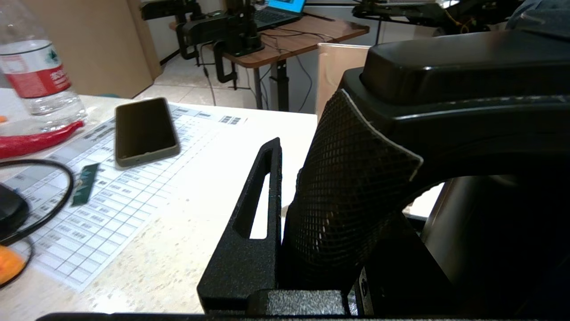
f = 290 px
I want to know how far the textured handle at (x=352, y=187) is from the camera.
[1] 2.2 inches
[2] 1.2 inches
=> 1
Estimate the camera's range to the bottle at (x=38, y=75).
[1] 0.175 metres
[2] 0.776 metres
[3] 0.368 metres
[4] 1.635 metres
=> 3
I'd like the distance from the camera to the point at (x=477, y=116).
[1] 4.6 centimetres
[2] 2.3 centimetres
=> 1
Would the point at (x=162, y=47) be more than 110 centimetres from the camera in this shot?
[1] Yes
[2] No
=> 1
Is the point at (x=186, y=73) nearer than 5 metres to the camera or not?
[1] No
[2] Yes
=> 2
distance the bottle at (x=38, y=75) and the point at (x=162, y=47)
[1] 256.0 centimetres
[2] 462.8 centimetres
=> 1
